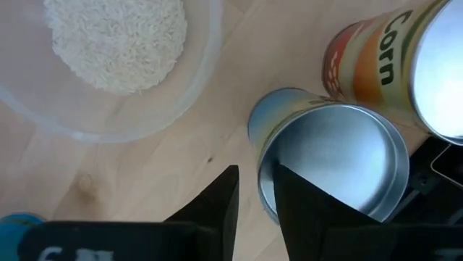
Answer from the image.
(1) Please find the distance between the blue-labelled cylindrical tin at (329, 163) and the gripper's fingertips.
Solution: 36 mm
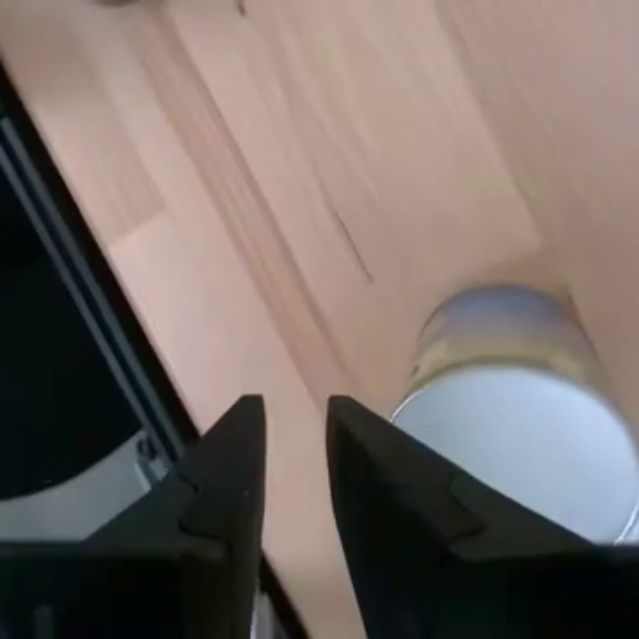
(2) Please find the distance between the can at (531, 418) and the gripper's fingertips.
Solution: 66 mm
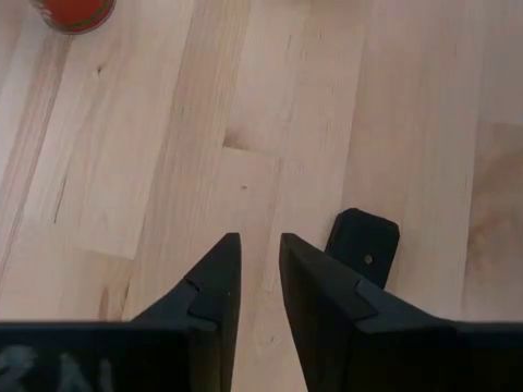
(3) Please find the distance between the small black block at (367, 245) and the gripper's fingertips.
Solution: 151 mm
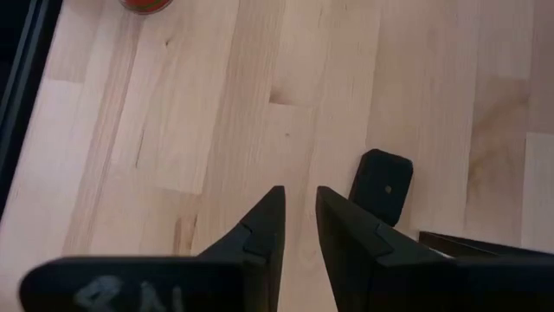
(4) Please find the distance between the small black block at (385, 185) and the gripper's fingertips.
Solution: 145 mm
